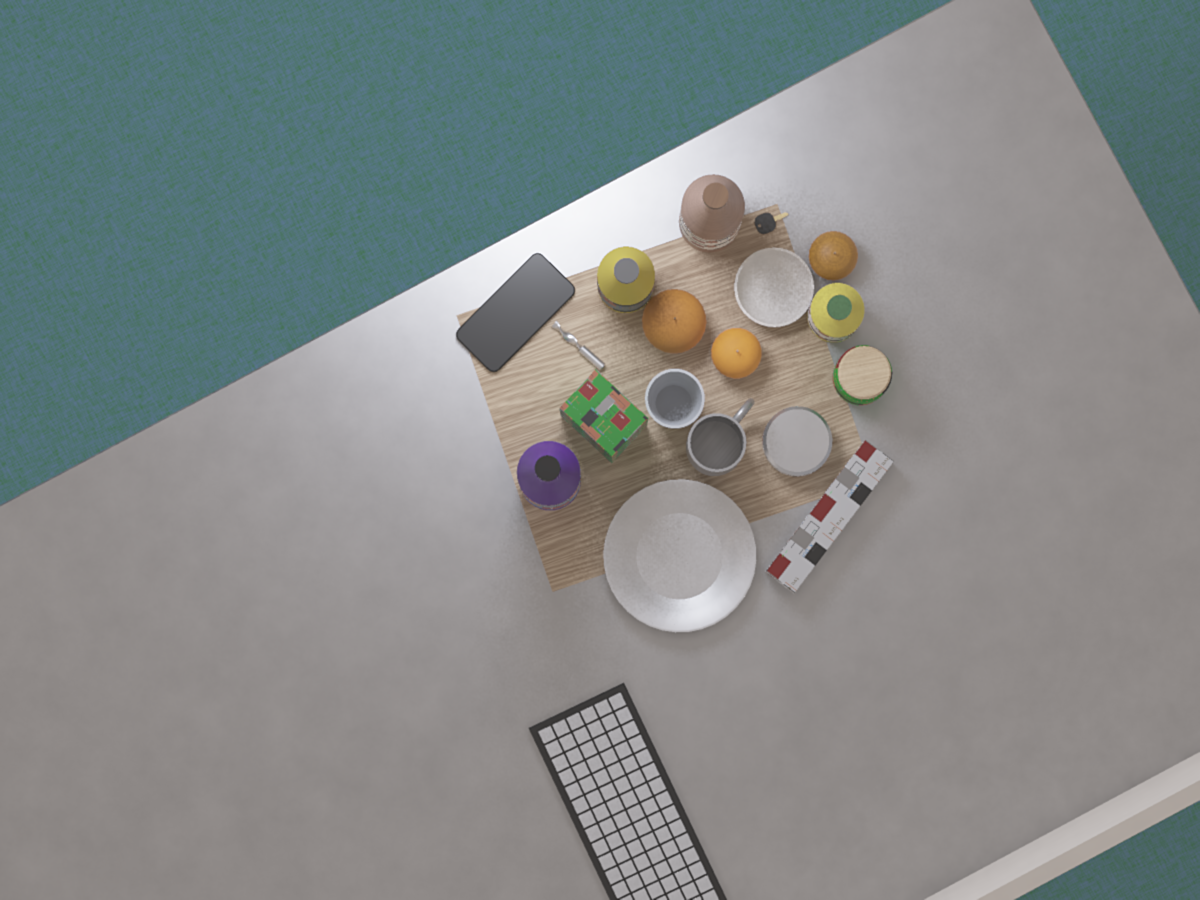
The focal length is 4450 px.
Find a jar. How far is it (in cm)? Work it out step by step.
Pixel: (862, 375)
Endpoints: (840, 396), (883, 353)
Apparent size = √((883 − 840)² + (396 − 353)²) = 61 px
Real size ≈ 7.4 cm
Depth = focal length × real size ÷ apparent size = 4450 × 7.4 ÷ 61 = 539.8 cm
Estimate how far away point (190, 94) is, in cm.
629.4
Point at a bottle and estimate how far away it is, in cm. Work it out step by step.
Pixel: (549, 475)
Endpoints: (549, 441), (549, 510)
Apparent size = 510 − 441 = 69 px
Real size ≈ 8.4 cm
Depth = focal length × real size ÷ apparent size = 4450 × 8.4 ÷ 69 = 541.7 cm
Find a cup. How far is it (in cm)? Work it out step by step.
Pixel: (674, 398)
Endpoints: (645, 398), (703, 398)
Apparent size = 703 − 645 = 58 px
Real size ≈ 7.1 cm
Depth = focal length × real size ÷ apparent size = 4450 × 7.1 ÷ 58 = 544.7 cm
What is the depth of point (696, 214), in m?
5.277
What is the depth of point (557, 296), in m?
5.481
